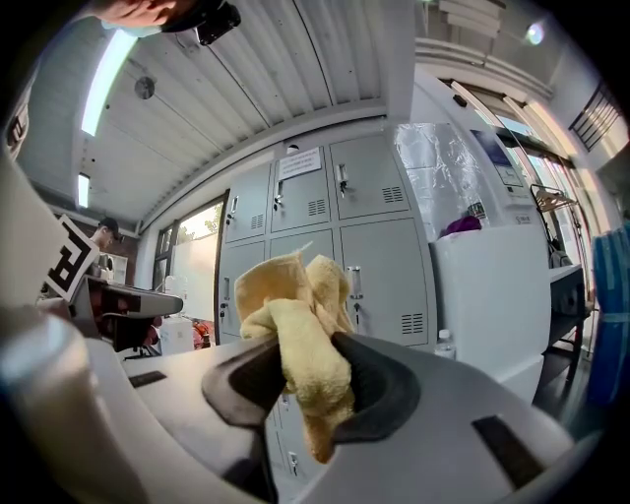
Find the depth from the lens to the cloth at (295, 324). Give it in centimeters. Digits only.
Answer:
8.4
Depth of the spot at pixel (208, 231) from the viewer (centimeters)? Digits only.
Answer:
190.2
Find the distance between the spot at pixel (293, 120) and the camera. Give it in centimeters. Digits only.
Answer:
126.2
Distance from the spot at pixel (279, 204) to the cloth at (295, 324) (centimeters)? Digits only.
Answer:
63.4
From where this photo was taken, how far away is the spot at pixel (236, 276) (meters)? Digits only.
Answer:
0.633
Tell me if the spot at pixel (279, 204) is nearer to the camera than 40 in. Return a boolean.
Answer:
True
